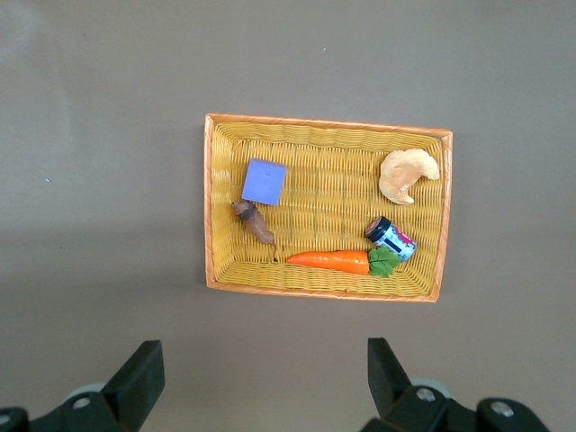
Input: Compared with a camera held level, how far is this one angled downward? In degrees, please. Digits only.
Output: 83
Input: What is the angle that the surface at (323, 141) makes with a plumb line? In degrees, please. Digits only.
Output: 27
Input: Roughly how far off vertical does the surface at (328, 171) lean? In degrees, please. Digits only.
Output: 87
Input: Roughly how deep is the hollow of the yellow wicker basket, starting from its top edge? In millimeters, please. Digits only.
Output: 65
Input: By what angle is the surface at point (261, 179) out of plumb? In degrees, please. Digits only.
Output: 86
